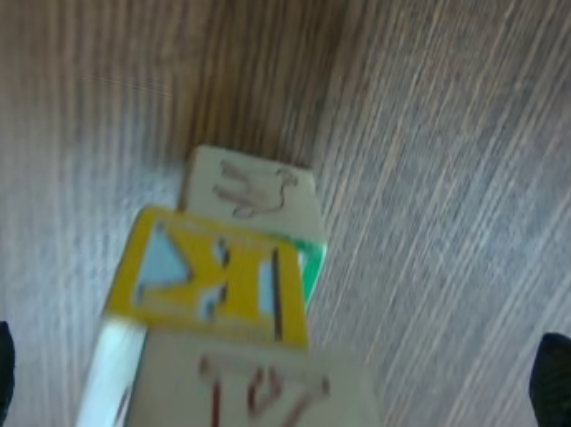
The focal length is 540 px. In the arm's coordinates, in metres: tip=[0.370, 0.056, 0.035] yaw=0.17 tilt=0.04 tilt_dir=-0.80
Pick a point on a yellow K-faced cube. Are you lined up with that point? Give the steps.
Yellow K-faced cube: pixel (206, 275)
Spot straight below the gripper: (269, 219)
Offset right in the picture ≈ -0.011 m
Offset up in the picture ≈ 0.020 m (as if seen from straight overhead; perspective puts the point's pixel below the landing spot)
Picture right, in the arm's axes = (cos(yaw), sin(yaw)) = (cos(0.17), sin(0.17)) = (0.986, 0.169)
Picture up, in the arm's axes = (-sin(yaw), cos(yaw)) = (-0.169, 0.986)
Move = offset right · picture right + offset up · picture up = -0.011 · (0.986, 0.169) + 0.020 · (-0.169, 0.986) = (-0.014, 0.018) m
Goal = tip + move = (0.370, 0.056) + (-0.014, 0.018) = (0.356, 0.074) m
Distance to move = √((-0.014)² + 0.018²) = 0.023 m
Lined up (within 0.02 m)? 0.023 ≥ 0.02, so no
